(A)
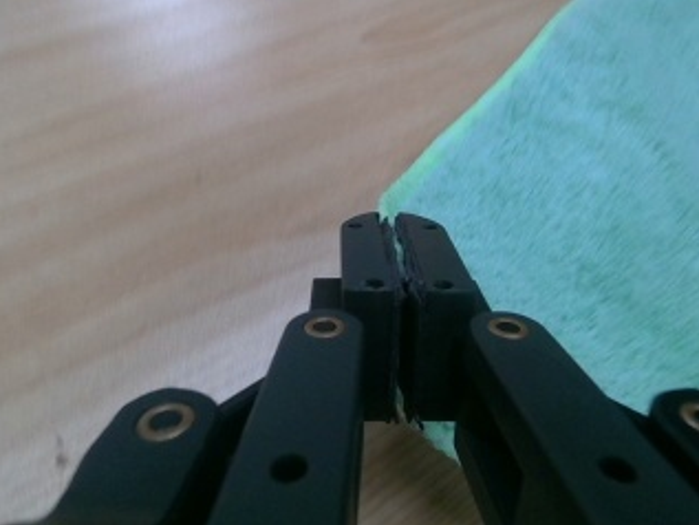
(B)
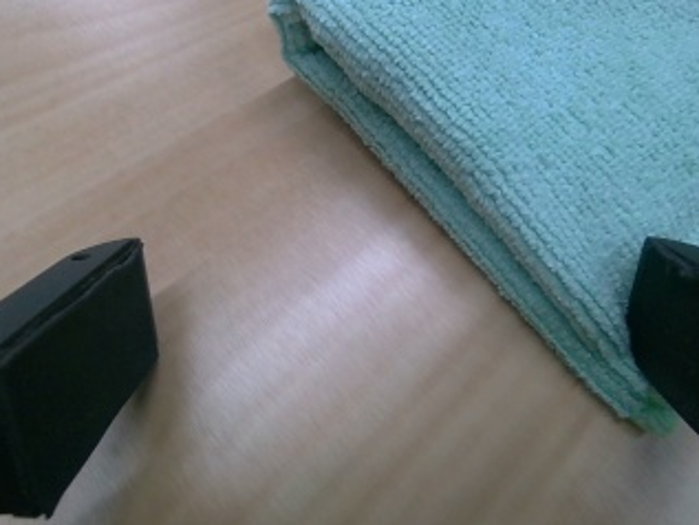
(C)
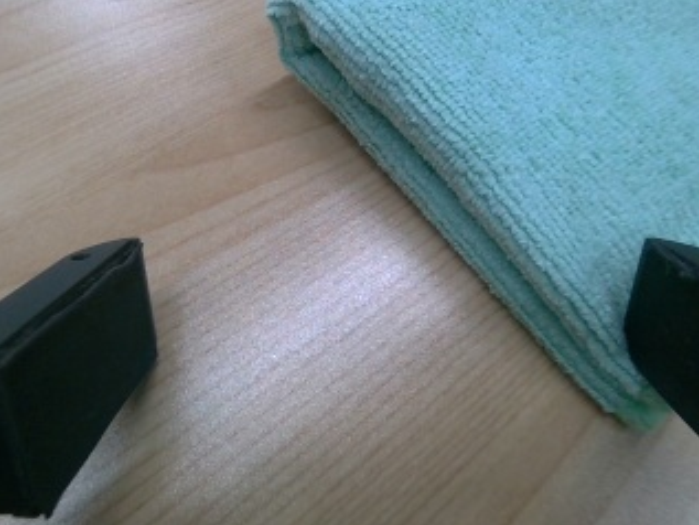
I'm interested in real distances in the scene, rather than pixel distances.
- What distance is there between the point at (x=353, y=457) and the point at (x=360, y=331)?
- 1.0 inches
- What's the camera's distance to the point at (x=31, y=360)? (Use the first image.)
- 4.4 inches
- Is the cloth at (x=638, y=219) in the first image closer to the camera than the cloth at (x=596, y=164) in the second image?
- nope
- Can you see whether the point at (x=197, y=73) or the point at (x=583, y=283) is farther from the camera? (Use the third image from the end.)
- the point at (x=197, y=73)
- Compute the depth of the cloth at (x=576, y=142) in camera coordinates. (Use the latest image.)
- 3.7 inches
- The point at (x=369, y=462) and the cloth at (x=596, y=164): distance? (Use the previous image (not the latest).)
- 2.8 inches
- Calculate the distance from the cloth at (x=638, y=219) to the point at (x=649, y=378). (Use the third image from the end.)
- 2.2 inches
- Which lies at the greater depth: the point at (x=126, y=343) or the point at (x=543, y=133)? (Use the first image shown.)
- the point at (x=543, y=133)
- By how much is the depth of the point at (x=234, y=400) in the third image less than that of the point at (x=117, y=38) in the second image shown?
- 1.5 inches
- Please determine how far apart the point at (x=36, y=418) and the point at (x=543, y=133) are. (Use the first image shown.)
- 6.6 inches
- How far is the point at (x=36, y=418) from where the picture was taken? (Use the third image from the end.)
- 4.2 inches
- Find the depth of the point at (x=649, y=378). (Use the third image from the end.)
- 4.5 inches
